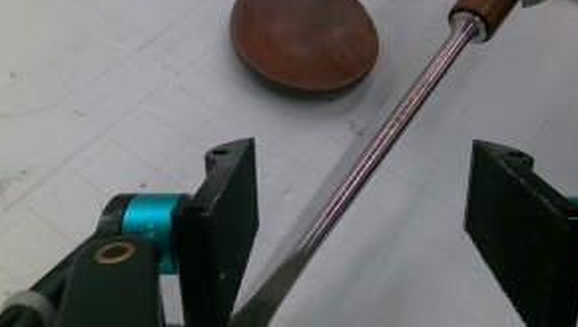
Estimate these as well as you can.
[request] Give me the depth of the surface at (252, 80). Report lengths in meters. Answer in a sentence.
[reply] Seen from the camera, the surface at (252, 80) lies at a depth of 0.212 meters.
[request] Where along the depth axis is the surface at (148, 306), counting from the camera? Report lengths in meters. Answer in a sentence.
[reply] From the viewpoint of this photo, the surface at (148, 306) is 0.058 meters away.
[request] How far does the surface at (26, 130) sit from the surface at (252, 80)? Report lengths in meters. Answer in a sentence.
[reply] The real-world distance between the surface at (252, 80) and the surface at (26, 130) is approximately 0.097 meters.
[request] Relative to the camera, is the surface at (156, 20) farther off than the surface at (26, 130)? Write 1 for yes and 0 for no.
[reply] 1
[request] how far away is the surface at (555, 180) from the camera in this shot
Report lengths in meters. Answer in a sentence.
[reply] The z-distance from the camera to the surface at (555, 180) is 0.195 meters.
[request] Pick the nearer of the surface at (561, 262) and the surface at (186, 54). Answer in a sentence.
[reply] For the surface at (561, 262) versus the surface at (186, 54), closer to the camera is the surface at (561, 262).
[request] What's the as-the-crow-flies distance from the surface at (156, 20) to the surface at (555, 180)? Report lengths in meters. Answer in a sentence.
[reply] The real-world distance between the surface at (156, 20) and the surface at (555, 180) is approximately 0.215 meters.
